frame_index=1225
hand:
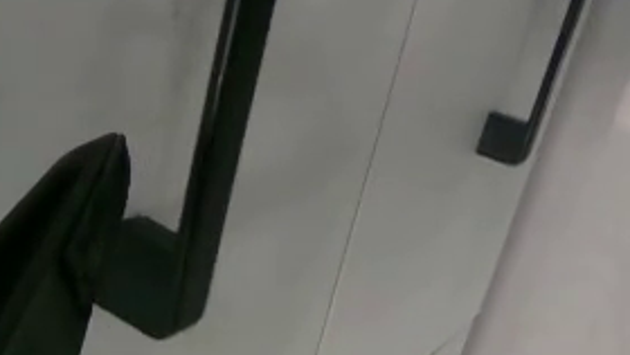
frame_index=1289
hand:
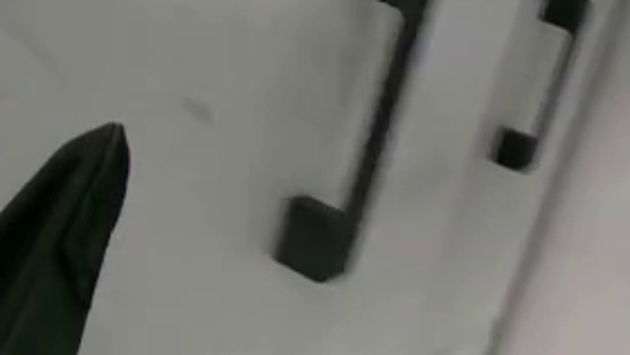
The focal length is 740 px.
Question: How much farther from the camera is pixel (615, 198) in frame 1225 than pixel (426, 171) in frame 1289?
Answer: 19.0 cm

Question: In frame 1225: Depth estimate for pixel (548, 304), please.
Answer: 54.0 cm

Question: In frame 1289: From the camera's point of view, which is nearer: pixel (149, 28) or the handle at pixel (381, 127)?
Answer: Pixel (149, 28)

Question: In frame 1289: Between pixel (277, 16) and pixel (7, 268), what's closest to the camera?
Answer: Pixel (7, 268)

